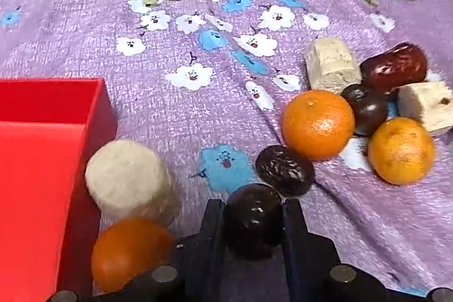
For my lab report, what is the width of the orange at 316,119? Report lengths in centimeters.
3.3

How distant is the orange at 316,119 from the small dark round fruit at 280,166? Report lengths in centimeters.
2.6

